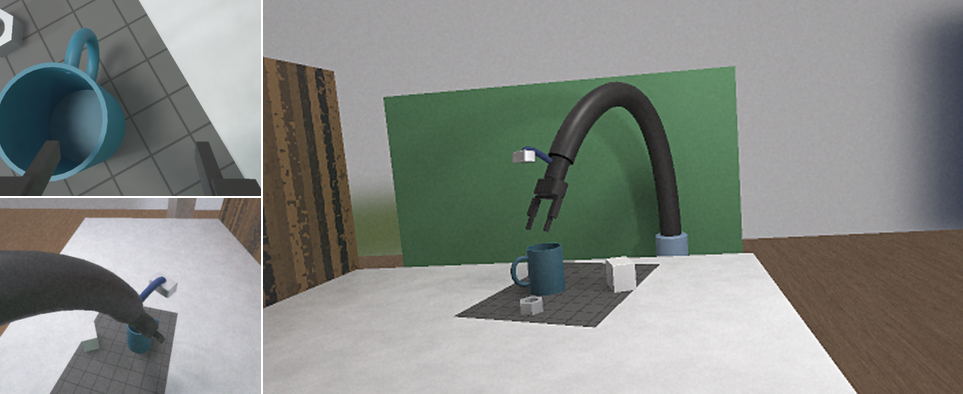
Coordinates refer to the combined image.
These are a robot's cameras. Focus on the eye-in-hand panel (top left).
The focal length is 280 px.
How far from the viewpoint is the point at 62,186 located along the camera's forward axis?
10.03 inches

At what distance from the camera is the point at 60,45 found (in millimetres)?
273

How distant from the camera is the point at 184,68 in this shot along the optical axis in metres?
0.259

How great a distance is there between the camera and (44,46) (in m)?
0.275

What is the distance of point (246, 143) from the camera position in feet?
0.801

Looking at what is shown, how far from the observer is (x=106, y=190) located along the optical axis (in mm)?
250

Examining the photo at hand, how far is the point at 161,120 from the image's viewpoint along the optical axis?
254mm

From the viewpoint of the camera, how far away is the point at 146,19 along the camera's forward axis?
268 millimetres

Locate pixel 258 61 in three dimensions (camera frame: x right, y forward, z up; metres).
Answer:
(0.116, 0.253, 0.033)

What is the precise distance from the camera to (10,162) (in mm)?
171
